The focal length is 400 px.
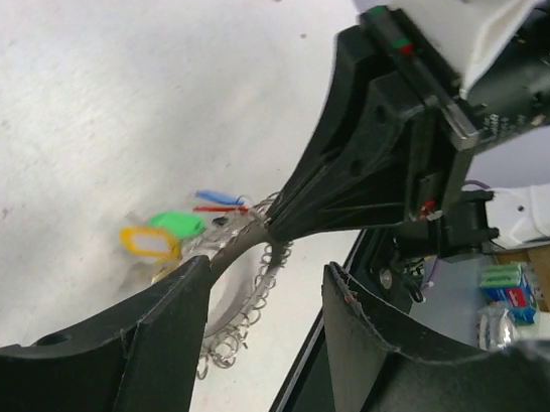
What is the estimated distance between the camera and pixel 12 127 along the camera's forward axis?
0.260 meters

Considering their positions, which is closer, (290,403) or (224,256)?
(224,256)

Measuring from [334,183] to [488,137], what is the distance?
6.9cm

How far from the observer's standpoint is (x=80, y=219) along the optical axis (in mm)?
279

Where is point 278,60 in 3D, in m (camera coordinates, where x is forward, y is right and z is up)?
(0.477, 0.004, 0.172)

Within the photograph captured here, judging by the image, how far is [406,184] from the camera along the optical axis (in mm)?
186

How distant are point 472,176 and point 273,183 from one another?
548mm

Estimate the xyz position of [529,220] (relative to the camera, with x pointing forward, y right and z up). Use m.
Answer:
(0.464, 0.303, -0.017)

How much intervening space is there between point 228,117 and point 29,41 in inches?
6.91

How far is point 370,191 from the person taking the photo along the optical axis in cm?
20.0

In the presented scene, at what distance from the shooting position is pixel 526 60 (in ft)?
0.529

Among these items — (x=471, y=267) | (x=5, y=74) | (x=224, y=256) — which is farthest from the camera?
(x=471, y=267)

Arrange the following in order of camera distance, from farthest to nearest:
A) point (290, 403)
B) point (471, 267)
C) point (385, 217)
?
1. point (471, 267)
2. point (290, 403)
3. point (385, 217)

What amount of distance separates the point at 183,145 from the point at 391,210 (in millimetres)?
212

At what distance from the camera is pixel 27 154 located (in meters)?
0.264

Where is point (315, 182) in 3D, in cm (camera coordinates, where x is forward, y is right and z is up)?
(20.4, 2.1, 1.2)

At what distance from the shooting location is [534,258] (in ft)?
2.868

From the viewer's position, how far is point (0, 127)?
0.256 meters

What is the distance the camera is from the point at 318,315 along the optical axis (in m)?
0.440

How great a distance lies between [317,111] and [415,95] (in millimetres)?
374

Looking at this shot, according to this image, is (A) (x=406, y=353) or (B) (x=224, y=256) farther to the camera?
(B) (x=224, y=256)

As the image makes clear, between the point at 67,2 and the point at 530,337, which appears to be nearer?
the point at 67,2

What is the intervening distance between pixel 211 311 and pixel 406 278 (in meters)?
0.347
